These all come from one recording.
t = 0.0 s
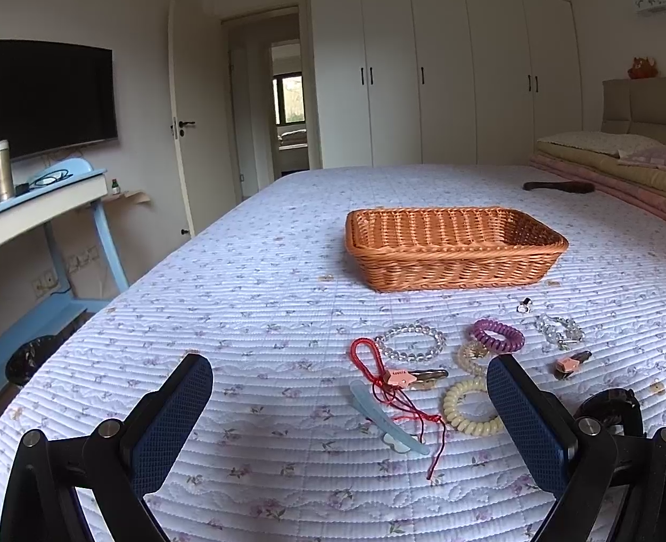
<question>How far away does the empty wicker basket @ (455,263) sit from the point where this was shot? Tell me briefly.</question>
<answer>Maybe 36.1cm.</answer>
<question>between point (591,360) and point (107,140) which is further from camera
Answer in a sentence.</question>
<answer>Point (107,140) is further.</answer>
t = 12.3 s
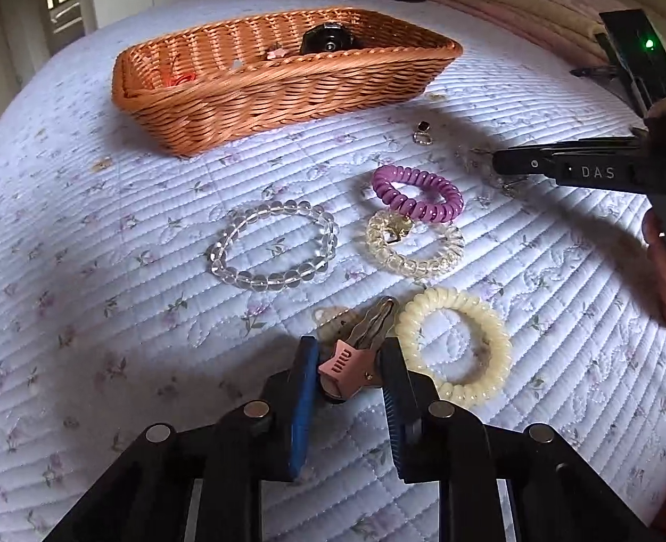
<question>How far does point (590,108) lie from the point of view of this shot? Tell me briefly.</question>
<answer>About 35.9cm.</answer>
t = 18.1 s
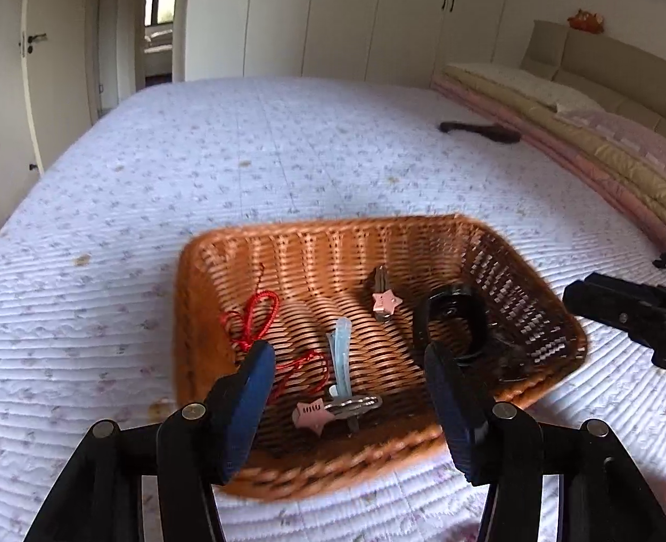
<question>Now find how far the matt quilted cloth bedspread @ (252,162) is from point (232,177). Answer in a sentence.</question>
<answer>The distance is about 5.9cm.</answer>
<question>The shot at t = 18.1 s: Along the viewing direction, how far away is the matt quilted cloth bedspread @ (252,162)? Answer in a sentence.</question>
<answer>Its depth is about 48.5cm.</answer>
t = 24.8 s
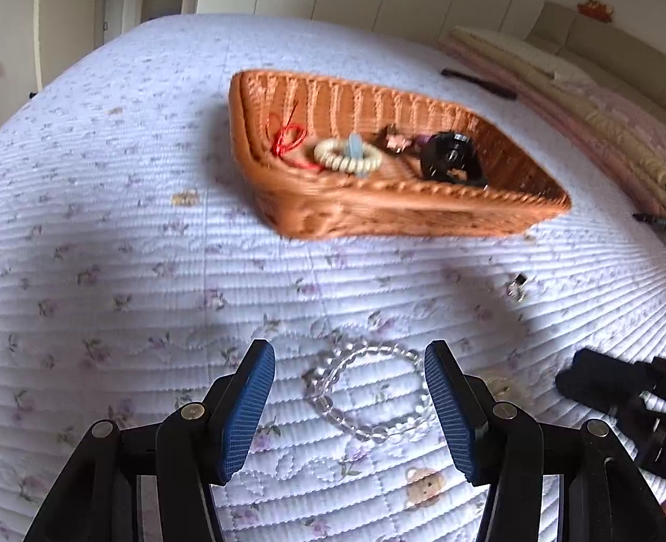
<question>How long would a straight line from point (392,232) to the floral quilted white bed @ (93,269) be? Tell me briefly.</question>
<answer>Somewhere around 20.1cm.</answer>
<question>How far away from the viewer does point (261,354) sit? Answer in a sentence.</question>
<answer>I'd estimate 11.0cm.</answer>
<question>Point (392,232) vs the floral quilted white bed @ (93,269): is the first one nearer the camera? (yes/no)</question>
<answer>No</answer>
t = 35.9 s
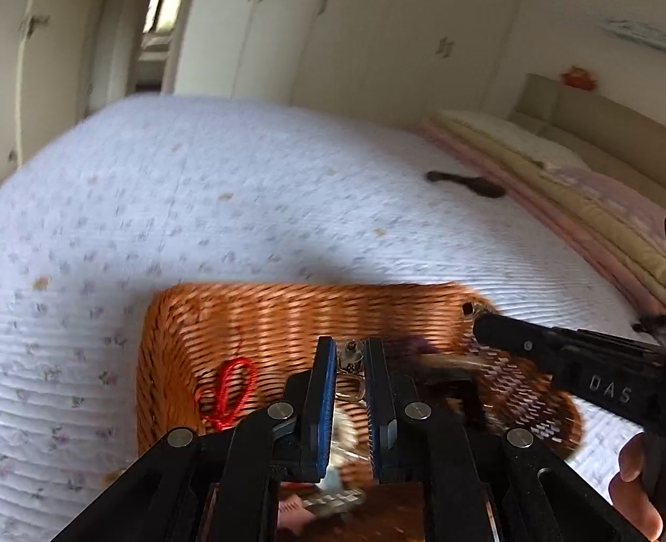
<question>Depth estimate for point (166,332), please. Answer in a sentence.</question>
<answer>I'd say 17.8cm.</answer>
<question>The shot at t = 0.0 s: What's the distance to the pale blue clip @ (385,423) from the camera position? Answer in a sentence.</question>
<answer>It's 21.6cm away.</answer>
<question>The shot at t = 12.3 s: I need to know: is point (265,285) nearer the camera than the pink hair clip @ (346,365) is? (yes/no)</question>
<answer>No</answer>
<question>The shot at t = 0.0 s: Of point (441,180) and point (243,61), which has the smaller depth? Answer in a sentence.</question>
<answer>The nearer one is point (441,180).</answer>
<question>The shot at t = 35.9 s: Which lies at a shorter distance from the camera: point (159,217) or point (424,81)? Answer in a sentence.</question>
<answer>It's point (159,217).</answer>
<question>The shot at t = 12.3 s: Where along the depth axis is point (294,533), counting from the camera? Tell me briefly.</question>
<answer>Roughly 9.1cm from the viewpoint.</answer>
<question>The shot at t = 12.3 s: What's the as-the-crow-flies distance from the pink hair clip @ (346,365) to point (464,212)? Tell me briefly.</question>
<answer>~12.5cm</answer>
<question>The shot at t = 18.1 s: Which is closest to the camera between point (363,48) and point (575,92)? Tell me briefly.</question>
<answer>Looks like point (575,92).</answer>
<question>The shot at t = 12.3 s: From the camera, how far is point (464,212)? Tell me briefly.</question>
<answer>Close to 18.7cm.</answer>
